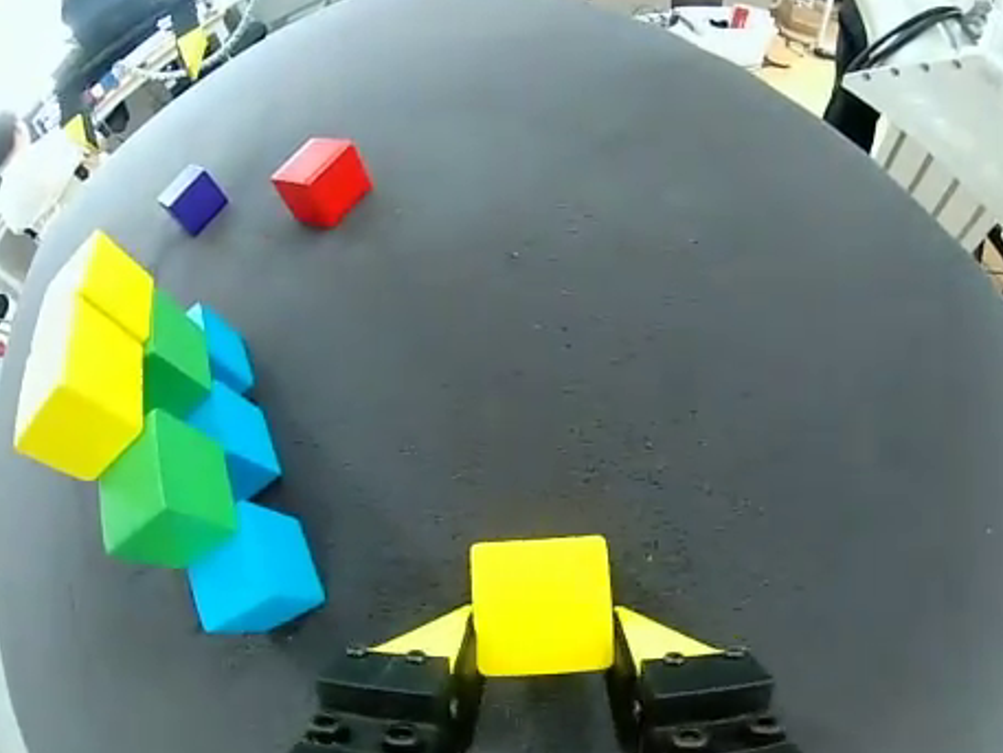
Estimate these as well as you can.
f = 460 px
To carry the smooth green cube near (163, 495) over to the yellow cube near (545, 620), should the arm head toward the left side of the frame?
no

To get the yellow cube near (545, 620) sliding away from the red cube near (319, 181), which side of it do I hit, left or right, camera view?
left

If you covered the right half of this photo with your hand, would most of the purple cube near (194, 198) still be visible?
yes

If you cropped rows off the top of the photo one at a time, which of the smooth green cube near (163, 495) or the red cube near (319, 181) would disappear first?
the red cube

